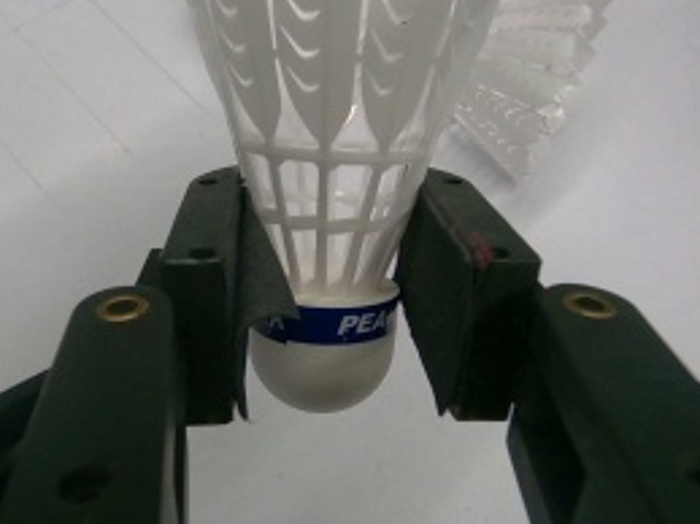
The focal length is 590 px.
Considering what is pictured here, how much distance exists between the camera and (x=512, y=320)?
86mm

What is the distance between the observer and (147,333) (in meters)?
0.070

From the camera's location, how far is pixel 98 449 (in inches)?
2.14

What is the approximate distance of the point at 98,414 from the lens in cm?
5.8

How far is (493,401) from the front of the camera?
9.2 centimetres

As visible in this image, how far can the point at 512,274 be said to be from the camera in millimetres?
84

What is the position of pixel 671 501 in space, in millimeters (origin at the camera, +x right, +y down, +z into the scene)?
(28, 21, 55)

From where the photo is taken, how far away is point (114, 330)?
70 mm

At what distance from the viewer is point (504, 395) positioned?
0.299 ft

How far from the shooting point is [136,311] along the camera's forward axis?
0.074 meters
